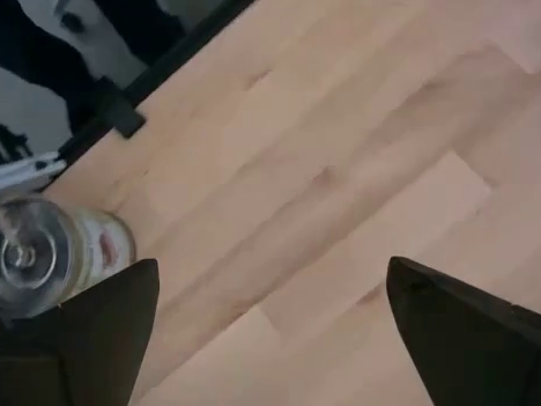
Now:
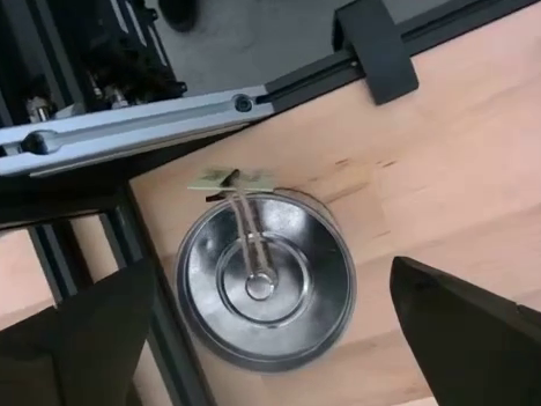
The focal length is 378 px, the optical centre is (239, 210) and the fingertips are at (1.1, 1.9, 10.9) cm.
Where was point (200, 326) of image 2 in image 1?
out of view
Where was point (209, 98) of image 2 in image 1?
[13, 168]
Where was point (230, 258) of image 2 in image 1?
[1, 250]
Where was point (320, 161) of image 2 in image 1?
[104, 185]
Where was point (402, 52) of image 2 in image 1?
[128, 105]
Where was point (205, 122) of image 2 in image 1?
[10, 182]
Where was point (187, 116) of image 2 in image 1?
out of view
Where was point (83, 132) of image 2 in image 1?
out of view
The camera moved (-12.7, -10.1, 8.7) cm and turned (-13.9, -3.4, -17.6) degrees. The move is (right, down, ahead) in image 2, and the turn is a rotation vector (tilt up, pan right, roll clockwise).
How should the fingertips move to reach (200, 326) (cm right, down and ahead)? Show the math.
Match in image 1: out of view, so can't triangulate
Estimated depth ~ 16.6 cm
Right of the camera = (x - centre x) * depth / focal length = (200 - 239) * 16.6 / 378 = -1.7 cm
Down from the camera = (y - centre y) * depth / focal length = (326 - 210) * 16.6 / 378 = 5.1 cm
From the fingertips = (right, down, depth) - fingertips = (-1.7, 5.1, 16.6) - (1.1, 1.9, 10.9) = (-2.8, 3.2, 5.7) cm
Between the fingers? no
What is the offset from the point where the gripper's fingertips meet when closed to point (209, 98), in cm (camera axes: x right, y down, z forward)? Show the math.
Match in image 1: (13, 168)
Lens distortion: small
Without the rotation = (13, 168) rotated by (13.9, 3.4, 17.6) degrees = (64, 7)
Parallax in x = 64 - 209 = -145 px
Pixels from centre = 64 - 239 = -175 px
Depth = (focal length * move right - pixels from centre * move ahead) / parallax = (378 * (-12.7) - (-175) * 8.7) / (-145) = (-4800.6 - (-1522.5)) / (-145) = -3278.1 / (-145) = 22.6 cm
Right of the camera = (x - centre x) * depth / focal length = (209 - 239) * 22.6 / 378 = -1.8 cm
Down from the camera = (y - centre y) * depth / focal length = (98 - 210) * 22.6 / 378 = -6.7 cm
From the fingertips = (right, down, depth) - fingertips = (-1.8, -6.7, 22.6) - (1.1, 1.9, 10.9) = (-2.9, -8.6, 11.7) cm
Between the fingers? no
